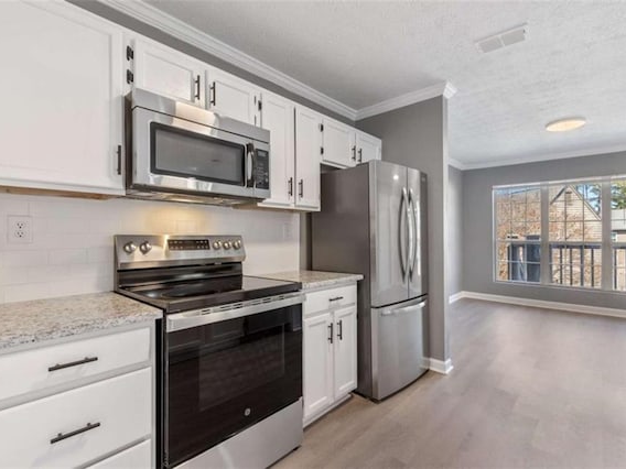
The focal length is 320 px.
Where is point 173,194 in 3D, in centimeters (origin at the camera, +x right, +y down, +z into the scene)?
(-78, -23, 181)

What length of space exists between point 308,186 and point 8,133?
5.86 ft

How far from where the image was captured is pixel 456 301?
6.18 meters

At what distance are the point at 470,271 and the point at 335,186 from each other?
490cm

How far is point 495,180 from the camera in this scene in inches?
244

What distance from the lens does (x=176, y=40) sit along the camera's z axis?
2.18m

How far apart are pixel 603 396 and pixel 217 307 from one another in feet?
10.0

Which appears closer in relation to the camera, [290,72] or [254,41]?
[254,41]

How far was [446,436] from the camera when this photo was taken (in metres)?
2.07

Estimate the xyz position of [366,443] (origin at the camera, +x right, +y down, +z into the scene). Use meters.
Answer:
(0.33, 1.30, 2.00)

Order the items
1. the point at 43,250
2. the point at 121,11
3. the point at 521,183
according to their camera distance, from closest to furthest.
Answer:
the point at 43,250
the point at 121,11
the point at 521,183

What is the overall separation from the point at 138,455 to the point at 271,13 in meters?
2.46

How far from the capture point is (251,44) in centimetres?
237

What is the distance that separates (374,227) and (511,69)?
6.08 feet

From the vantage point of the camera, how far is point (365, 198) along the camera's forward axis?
2542 millimetres

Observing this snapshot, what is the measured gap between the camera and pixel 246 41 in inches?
91.7

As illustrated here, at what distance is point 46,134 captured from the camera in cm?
140

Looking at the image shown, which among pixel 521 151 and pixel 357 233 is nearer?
pixel 357 233

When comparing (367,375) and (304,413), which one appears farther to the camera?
(367,375)

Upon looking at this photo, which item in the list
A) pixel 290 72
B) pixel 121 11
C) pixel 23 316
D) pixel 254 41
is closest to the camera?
pixel 23 316

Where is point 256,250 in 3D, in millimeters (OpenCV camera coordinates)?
(-457, 127, 2585)

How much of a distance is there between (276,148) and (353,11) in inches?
38.8

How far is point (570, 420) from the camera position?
7.34 feet
